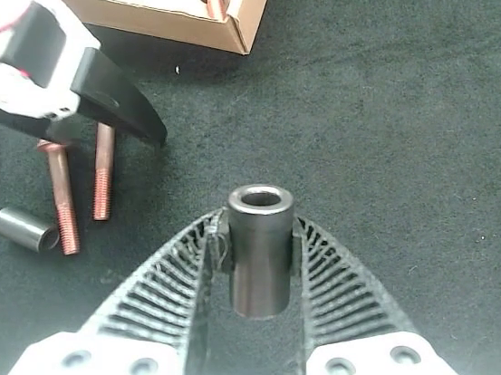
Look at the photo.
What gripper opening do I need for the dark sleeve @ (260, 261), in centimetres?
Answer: 1.8
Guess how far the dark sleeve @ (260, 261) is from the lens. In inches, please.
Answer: 4.8
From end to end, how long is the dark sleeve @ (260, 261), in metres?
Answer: 0.042
